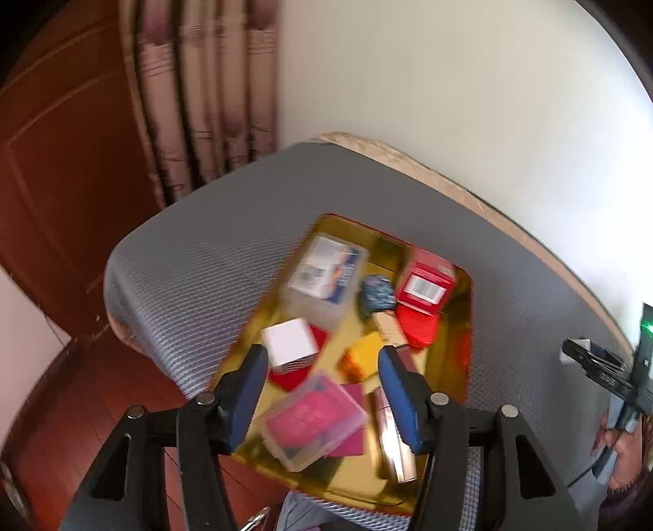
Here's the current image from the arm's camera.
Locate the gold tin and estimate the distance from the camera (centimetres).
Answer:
(351, 223), 25.2 centimeters
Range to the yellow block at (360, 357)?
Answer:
18.7 centimeters
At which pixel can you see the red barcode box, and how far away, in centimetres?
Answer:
(427, 282), 21.3 centimeters
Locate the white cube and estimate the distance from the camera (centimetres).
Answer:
(289, 344), 17.1 centimeters
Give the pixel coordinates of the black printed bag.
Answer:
not in this picture
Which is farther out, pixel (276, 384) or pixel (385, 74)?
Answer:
pixel (385, 74)
